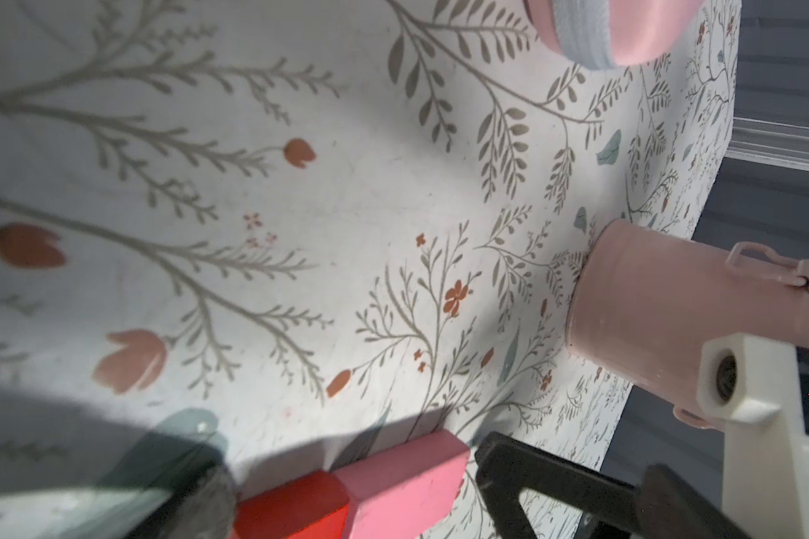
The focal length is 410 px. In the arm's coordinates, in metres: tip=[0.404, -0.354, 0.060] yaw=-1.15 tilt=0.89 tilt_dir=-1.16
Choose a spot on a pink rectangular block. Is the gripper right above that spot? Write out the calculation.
Pink rectangular block: at (404, 485)
Where the gripper would land: (337, 404)
Offset right in the picture ≈ 0.010 m
Offset up in the picture ≈ -0.031 m
Picture right, in the arm's axes = (cos(yaw), sin(yaw)) = (cos(-1.15), sin(-1.15)) = (0.408, -0.913)
Picture up, in the arm's axes = (-sin(yaw), cos(yaw)) = (0.913, 0.408)
Move = offset right × picture right + offset up × picture up = 0.010 × (0.408, -0.913) + (-0.031) × (0.913, 0.408) = (-0.024, -0.022) m
Goal = tip + move = (0.404, -0.354) + (-0.024, -0.022) = (0.380, -0.376) m
Length of the move = √((-0.024)² + (-0.022)²) = 0.033 m
Lined up (within 0.02 m)? 0.033 ≥ 0.02, so no
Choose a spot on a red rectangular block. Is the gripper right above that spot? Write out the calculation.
Red rectangular block: at (289, 523)
Where the gripper would land: (337, 404)
Offset right in the picture ≈ -0.024 m
Offset up in the picture ≈ -0.011 m
Picture right, in the arm's axes = (cos(yaw), sin(yaw)) = (cos(-1.15), sin(-1.15)) = (0.408, -0.913)
Picture up, in the arm's axes = (-sin(yaw), cos(yaw)) = (0.913, 0.408)
Move = offset right × picture right + offset up × picture up = -0.024 × (0.408, -0.913) + (-0.011) × (0.913, 0.408) = (-0.020, 0.017) m
Goal = tip + move = (0.404, -0.354) + (-0.020, 0.017) = (0.384, -0.337) m
Length of the move = √((-0.020)² + 0.017²) = 0.026 m
Lined up (within 0.02 m)? 0.026 ≥ 0.02, so no
